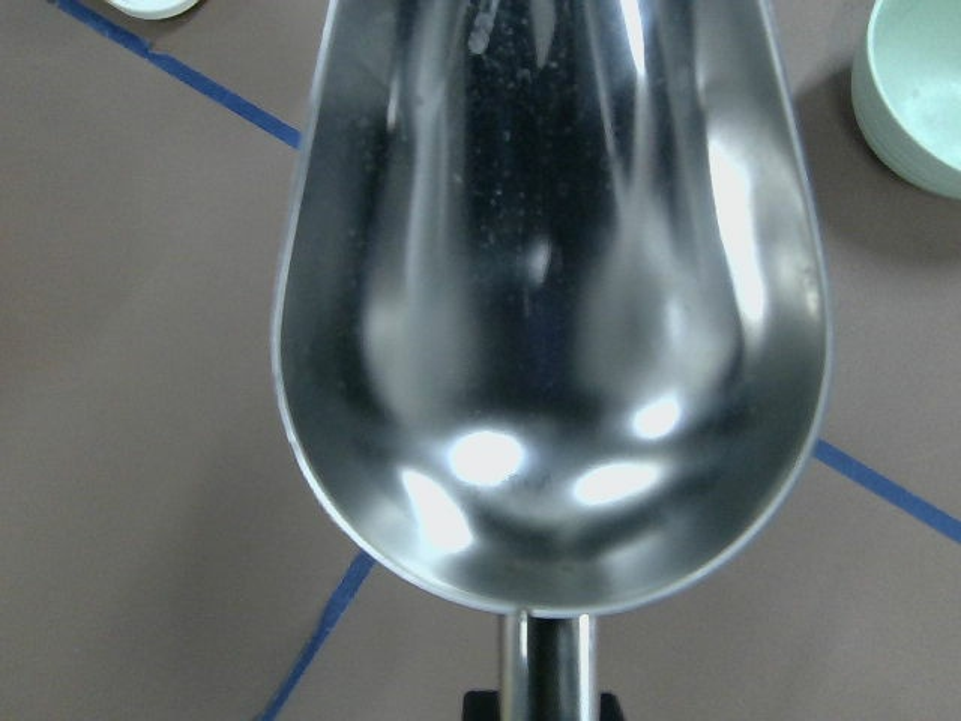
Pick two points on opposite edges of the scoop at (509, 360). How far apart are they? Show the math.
Physical size ≈ 8.5 cm
Endpoints: (274, 360), (826, 360)
Size in the image = 826 - 274 = 552 px
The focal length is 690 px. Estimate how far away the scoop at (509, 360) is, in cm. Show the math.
Depth = focal length · physical size / size in the image = 690 · 8.5 / 552 = 10.6 cm
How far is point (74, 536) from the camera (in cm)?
33.8
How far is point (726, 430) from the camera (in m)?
0.105
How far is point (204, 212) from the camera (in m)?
0.374
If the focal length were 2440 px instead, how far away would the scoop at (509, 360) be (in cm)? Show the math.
Depth = focal length · physical size / size in the image = 2440 · 8.5 / 552 = 37.6 cm
